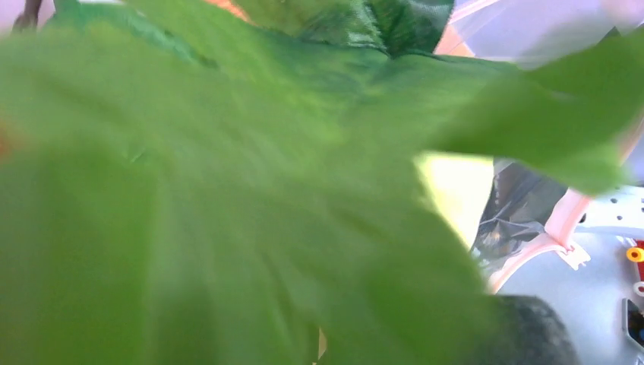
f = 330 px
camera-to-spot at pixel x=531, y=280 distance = 518mm.
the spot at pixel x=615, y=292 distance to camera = 604mm.
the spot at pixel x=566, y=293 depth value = 546mm.
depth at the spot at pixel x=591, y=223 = 342mm.
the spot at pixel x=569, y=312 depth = 539mm.
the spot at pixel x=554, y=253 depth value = 551mm.
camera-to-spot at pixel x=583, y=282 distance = 570mm.
